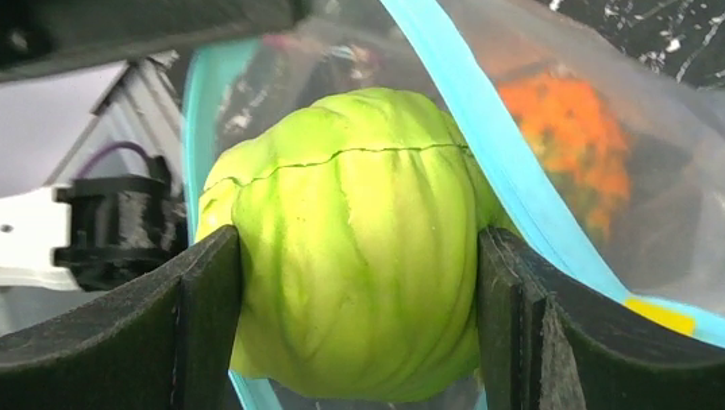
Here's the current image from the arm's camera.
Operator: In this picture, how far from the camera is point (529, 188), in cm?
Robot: It's 12.1 centimetres away.
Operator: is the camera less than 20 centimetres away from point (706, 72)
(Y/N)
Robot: N.
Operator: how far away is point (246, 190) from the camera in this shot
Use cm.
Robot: Estimated at 13.7 centimetres.
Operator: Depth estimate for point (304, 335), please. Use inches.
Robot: It's about 5.1 inches away.
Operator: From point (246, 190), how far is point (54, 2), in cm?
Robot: Around 7.5 centimetres, point to point.
